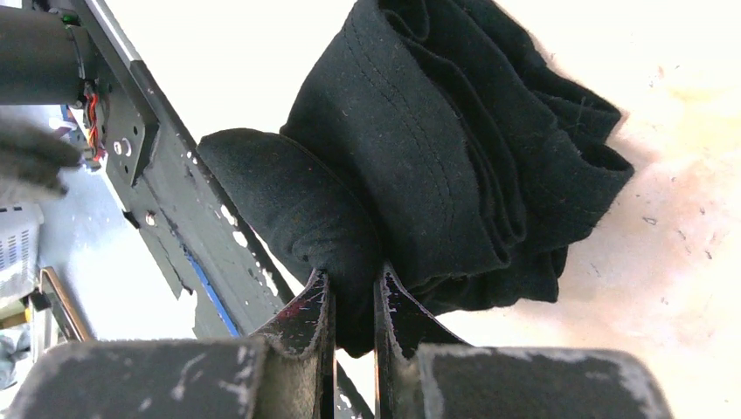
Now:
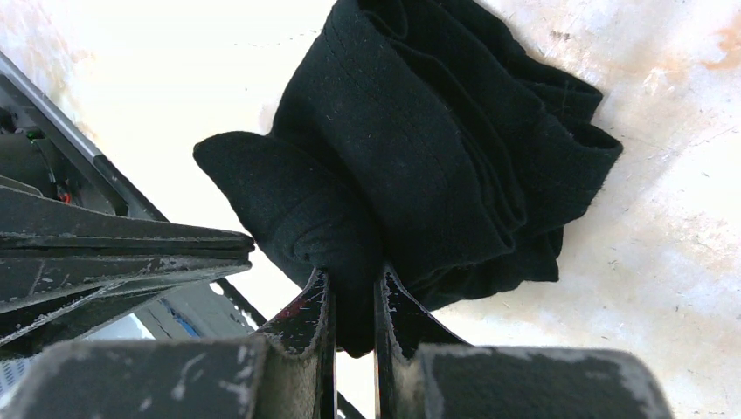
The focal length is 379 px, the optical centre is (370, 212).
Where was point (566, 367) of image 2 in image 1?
on the gripper
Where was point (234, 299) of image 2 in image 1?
[257, 255]
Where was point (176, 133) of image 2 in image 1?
[235, 60]
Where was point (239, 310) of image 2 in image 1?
[261, 268]
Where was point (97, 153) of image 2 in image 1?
[136, 57]
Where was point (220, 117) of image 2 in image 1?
[296, 54]
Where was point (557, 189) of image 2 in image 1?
moved
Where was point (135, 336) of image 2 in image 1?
[136, 259]
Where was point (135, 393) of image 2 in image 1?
on the gripper
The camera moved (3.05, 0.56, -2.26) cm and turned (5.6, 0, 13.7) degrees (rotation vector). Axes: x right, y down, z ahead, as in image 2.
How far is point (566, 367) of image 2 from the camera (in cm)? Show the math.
Same point in image 1: it moves with the camera, so can't triangulate
Estimated depth ≈ 3.2 cm
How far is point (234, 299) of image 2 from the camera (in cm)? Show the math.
Same point in image 1: (257, 255)
Lens distortion: small
Corrected for the turn = (257, 255) rotated by (-5.6, 0, -13.7) degrees = (273, 319)
Shift in x = 273 - 234 = 39 px
Pixels from centre = 273 - 370 = -97 px
Depth = (focal length * move right - pixels from centre * move ahead) / shift = (379 * 3.05 - (-97) * (-2.26)) / 39 = (1155.95 - 219.22) / 39 = 936.73 / 39 = 24.0 cm
